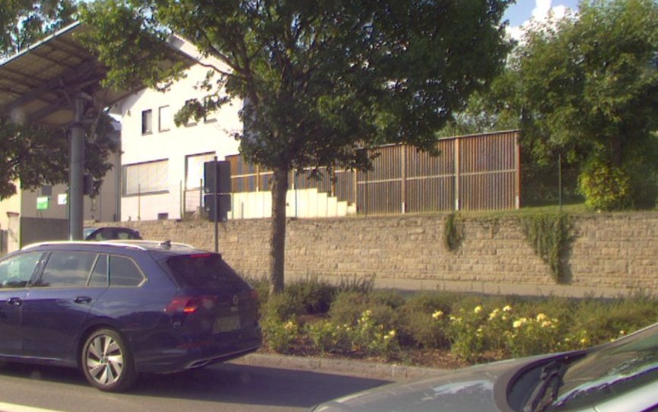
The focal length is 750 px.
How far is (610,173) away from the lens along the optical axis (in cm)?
2339

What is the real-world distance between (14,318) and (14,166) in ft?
40.9

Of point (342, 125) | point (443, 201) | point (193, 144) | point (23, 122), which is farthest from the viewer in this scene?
point (193, 144)

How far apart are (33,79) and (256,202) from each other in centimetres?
1972

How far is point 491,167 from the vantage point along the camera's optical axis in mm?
26454

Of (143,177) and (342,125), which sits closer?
(342,125)

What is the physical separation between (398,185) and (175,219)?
51.7 feet

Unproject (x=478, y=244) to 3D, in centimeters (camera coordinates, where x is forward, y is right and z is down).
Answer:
(2406, 443, 114)

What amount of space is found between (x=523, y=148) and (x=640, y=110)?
5233mm

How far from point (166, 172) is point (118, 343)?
113ft

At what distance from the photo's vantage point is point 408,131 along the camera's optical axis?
1117cm

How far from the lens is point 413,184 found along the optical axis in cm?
2814

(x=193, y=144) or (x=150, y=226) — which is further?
(x=193, y=144)

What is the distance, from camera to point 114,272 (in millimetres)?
7209

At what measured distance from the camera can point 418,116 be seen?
11.3 m

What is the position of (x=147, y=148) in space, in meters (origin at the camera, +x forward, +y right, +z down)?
(41.67, -10.31, -3.16)

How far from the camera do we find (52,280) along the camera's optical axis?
7851 mm

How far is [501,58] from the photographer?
10342 millimetres

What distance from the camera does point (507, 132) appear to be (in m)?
26.1

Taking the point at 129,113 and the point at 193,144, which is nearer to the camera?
the point at 193,144

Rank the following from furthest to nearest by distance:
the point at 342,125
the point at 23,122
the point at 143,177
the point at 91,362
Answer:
the point at 143,177
the point at 23,122
the point at 342,125
the point at 91,362

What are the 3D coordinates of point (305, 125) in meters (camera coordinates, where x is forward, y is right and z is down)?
(11.32, -0.37, -1.15)

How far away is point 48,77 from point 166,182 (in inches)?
1052
